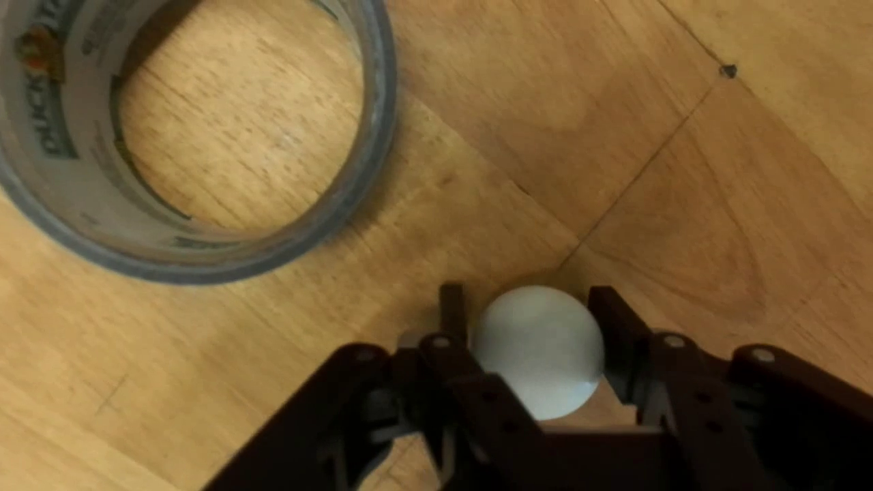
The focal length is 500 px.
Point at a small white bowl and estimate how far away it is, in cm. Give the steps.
Pixel: (538, 350)
Edges: (495, 299), (592, 393)
Apparent span = sqrt((592 - 495)**2 + (393 - 299)**2) = 135 px
Actual span ~ 4.1 cm
Depth = focal length * actual span / apparent span = 500 * 4.1 / 135 = 15.2 cm
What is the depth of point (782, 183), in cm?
17.6
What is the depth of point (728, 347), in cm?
18.4
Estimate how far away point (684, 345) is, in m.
0.12
